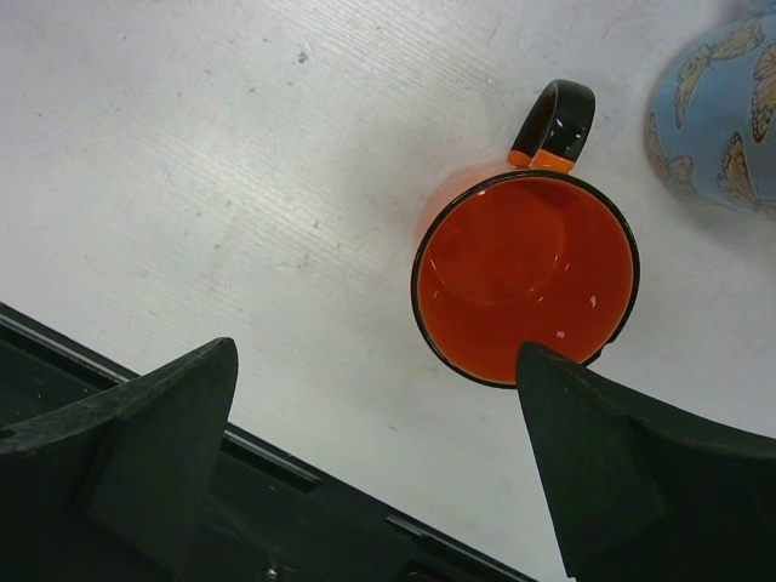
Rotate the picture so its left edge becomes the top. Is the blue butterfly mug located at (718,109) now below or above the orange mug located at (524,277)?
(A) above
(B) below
(B) below
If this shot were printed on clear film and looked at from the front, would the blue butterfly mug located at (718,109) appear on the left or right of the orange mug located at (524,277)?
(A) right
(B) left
(A) right
